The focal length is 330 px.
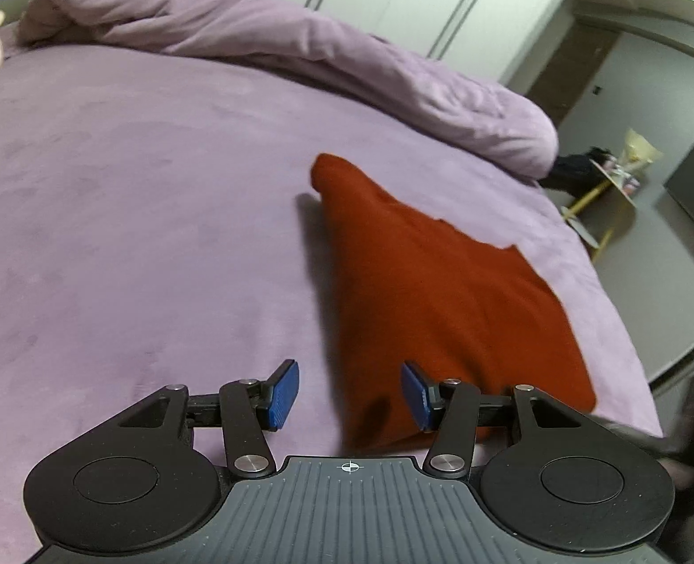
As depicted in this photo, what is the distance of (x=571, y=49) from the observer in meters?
2.23

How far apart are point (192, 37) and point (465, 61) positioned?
5.646 ft

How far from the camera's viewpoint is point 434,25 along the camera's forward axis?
4.818 feet

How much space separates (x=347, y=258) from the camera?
0.24 m

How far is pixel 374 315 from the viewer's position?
20.9 centimetres

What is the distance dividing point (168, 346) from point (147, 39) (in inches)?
29.80

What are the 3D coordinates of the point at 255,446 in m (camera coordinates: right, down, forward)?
(-0.021, 0.037, 0.067)

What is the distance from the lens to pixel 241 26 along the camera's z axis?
537 millimetres

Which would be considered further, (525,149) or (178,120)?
(525,149)

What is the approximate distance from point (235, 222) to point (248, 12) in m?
0.63

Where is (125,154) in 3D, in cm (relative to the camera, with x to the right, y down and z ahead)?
(-23.6, -13.7, 27.7)

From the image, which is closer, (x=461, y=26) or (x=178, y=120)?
(x=178, y=120)

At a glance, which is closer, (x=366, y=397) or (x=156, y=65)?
(x=366, y=397)

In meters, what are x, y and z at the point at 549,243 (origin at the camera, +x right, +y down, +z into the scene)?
(0.405, -0.078, 0.571)

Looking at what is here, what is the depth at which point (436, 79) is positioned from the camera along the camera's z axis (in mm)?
683

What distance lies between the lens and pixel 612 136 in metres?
1.76

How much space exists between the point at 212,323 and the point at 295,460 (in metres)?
0.17

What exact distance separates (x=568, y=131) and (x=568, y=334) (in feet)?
9.75

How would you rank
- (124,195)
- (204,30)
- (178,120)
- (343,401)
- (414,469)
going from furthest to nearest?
1. (204,30)
2. (178,120)
3. (124,195)
4. (343,401)
5. (414,469)

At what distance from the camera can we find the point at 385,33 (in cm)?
154.3

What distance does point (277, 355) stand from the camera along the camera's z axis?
21.2 centimetres

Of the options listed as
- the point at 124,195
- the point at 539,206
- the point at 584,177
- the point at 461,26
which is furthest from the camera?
the point at 584,177

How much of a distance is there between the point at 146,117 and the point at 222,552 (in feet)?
1.52
